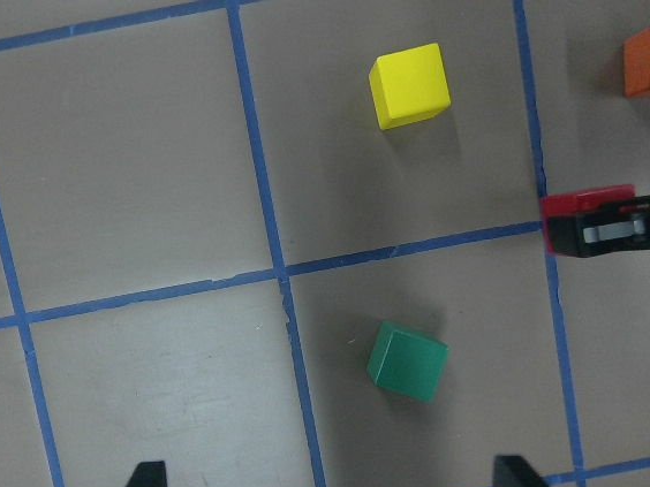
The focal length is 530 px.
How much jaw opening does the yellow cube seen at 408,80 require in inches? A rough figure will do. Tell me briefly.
2 inches wide.

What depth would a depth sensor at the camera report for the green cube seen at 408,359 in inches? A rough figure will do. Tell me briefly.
Looks like 17 inches.

